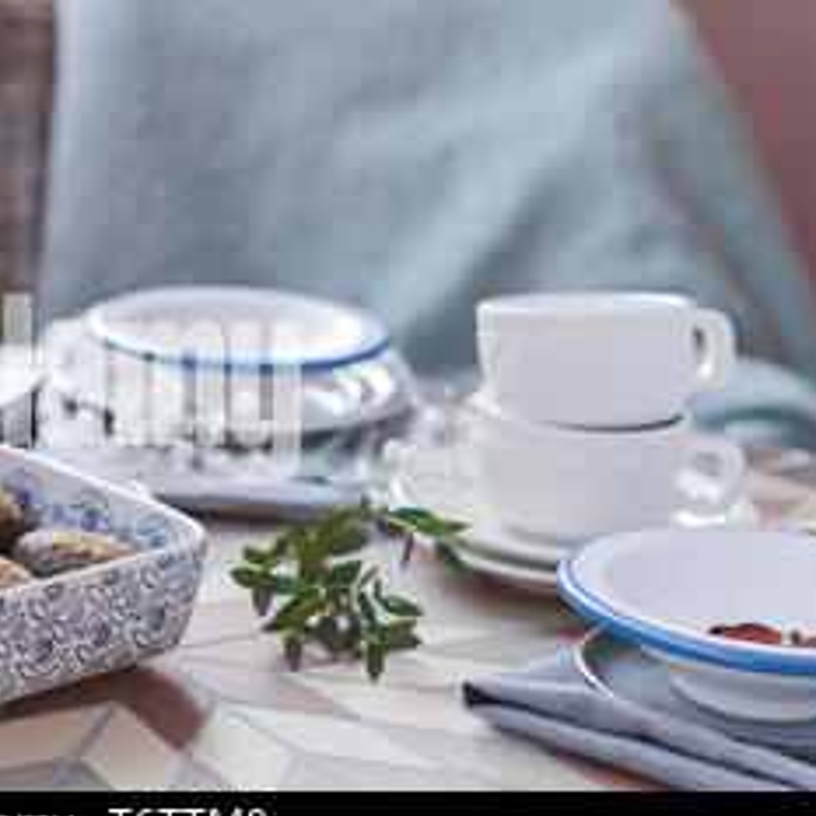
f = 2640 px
Q: How far does the camera sit from the white plate with blue rim at column 236, row 330, in mm? Answer in JSON.
A: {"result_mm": 1432}
Q: Depth estimate for the white saucer at column 485, row 527, please. Give it in mm. Answer in JSON.
A: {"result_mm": 1177}
Q: Tell me the distance between the camera and the white cup at column 597, row 474. Give it in mm. Answer in JSON.
A: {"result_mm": 1145}
Q: Estimate the distance from the camera to pixel column 565, row 355. Give it in mm. Answer in JSON.
A: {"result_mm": 1137}
Q: How far from the camera would you say pixel column 506, row 611 is, in mm? Answer in JSON.
A: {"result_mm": 1133}
Q: Estimate the true distance between the white cup at column 597, row 474 and the white plate with blue rim at column 236, row 330. Give it in mm. Answer in JSON.
A: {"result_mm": 329}
Q: Need depth of pixel column 478, row 716 from the camera. Give it in mm. Answer in JSON.
A: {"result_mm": 1027}
Q: Could you estimate how far pixel column 127, row 604 is from the camera, in mm? Answer in JSON.
A: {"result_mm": 1019}
